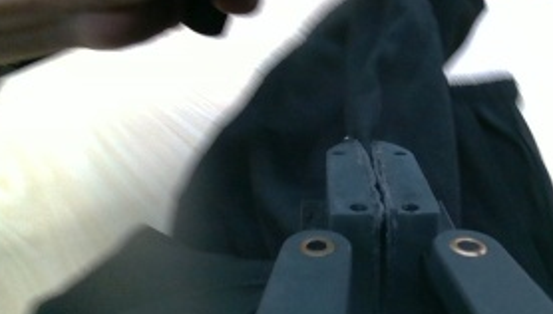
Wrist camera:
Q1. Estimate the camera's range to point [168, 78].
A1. Roughly 16.2 in from the viewpoint.

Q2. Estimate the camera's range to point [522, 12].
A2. Roughly 15.8 in from the viewpoint.

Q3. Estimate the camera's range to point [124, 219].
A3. Roughly 11.8 in from the viewpoint.

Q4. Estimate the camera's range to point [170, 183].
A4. Roughly 12.4 in from the viewpoint.

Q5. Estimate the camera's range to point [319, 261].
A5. Roughly 2.6 in from the viewpoint.

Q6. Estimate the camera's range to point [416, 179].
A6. Roughly 3.4 in from the viewpoint.

